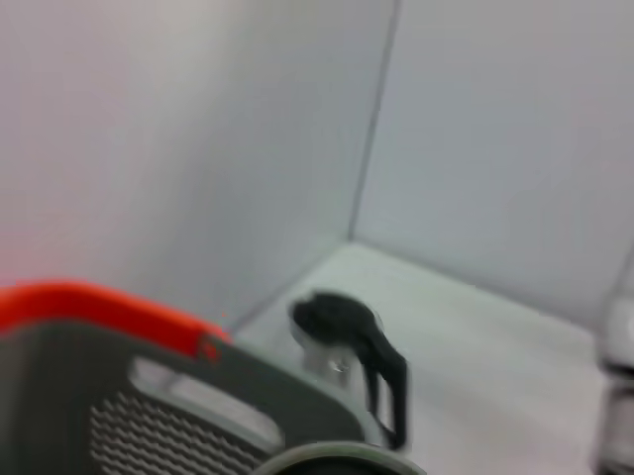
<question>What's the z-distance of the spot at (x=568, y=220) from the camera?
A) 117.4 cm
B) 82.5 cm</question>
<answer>B</answer>
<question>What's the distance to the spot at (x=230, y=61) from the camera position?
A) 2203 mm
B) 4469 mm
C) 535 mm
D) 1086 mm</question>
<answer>C</answer>
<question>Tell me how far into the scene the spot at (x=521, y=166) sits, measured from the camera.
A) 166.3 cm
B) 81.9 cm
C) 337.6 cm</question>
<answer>B</answer>
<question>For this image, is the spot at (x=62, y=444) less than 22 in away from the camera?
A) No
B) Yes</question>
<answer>B</answer>
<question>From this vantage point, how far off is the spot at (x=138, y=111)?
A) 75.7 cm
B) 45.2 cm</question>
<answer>B</answer>
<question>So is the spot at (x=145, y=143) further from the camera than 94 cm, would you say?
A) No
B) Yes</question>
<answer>A</answer>
